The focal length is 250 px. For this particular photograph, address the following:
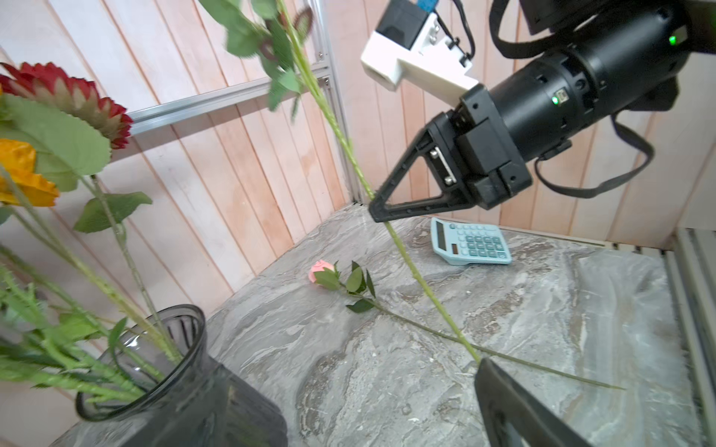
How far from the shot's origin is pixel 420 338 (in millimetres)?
395

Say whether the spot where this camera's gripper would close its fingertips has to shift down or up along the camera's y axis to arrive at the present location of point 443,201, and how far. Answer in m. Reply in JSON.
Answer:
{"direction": "up", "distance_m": 0.069}

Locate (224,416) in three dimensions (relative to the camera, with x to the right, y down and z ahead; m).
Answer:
(-0.045, 0.063, 0.089)

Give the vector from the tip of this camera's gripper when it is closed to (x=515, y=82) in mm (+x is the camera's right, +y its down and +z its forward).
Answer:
(106, -139, 66)

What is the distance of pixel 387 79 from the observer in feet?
0.63

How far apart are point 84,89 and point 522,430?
386 millimetres

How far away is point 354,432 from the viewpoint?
31.7 centimetres

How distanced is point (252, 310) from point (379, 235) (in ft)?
1.10

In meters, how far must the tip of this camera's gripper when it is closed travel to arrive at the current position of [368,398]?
0.30

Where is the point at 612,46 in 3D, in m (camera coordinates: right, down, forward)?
(0.152, -0.100, 0.146)

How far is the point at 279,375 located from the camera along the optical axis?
1.320 feet

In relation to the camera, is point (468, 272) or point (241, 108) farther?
point (241, 108)

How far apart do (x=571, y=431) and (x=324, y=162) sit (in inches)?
29.72

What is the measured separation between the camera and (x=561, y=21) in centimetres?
15.8

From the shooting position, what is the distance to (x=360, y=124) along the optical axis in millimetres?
735

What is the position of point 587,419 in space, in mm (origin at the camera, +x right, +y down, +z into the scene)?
(261, 197, 275)

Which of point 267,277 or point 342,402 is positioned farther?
point 267,277

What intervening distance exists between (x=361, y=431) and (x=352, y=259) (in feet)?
1.07

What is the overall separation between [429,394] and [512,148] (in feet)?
1.01

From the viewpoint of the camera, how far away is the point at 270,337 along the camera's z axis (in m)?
0.47

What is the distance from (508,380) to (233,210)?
1.945ft

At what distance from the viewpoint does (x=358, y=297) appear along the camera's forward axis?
490mm

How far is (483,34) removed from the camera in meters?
0.47

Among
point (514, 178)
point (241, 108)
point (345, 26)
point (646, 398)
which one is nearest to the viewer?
point (514, 178)

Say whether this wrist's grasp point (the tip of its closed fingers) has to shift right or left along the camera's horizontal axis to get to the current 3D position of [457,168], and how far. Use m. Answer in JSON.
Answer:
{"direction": "right", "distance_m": 0.073}

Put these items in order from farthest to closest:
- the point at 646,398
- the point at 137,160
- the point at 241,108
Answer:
the point at 241,108 → the point at 137,160 → the point at 646,398

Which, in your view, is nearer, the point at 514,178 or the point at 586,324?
the point at 514,178
